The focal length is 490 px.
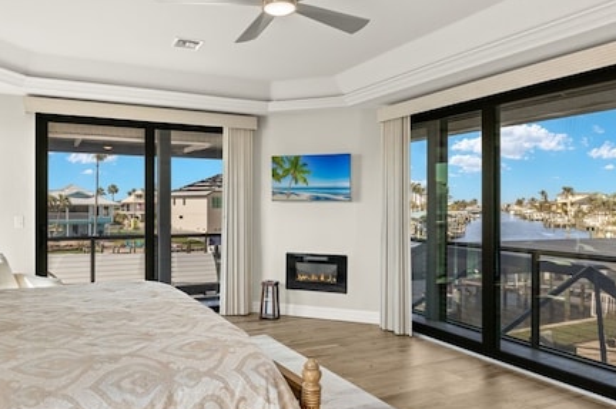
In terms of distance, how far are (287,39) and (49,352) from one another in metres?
3.36

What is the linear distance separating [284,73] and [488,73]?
2078 millimetres

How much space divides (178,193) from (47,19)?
8.62ft

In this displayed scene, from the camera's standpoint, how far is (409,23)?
13.2 ft

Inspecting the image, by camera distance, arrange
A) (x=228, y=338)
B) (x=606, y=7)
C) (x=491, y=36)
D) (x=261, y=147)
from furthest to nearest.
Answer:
(x=261, y=147) → (x=491, y=36) → (x=606, y=7) → (x=228, y=338)

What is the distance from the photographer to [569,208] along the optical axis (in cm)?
397

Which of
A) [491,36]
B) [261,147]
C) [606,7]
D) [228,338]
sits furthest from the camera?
[261,147]

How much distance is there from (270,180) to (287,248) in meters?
0.87

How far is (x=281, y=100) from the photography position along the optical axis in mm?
5750

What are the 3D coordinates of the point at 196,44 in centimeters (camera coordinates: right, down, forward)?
(-101, -143, 428)

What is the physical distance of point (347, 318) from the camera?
19.0 ft

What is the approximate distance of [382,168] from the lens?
18.1 ft

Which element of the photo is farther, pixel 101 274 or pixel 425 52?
pixel 101 274

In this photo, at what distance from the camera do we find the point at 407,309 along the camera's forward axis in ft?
17.3

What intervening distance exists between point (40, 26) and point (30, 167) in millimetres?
1642

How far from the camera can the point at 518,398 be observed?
11.8 ft

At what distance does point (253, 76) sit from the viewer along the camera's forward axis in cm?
543

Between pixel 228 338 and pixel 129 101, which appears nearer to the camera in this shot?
pixel 228 338

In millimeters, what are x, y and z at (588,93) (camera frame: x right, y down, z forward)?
(2029, -815, 3844)

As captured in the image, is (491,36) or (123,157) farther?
(123,157)

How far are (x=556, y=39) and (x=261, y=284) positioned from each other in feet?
12.9

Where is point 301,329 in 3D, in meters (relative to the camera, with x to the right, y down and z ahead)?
(-0.08, 1.35, 5.27)

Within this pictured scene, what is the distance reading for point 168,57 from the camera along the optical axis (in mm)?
4624
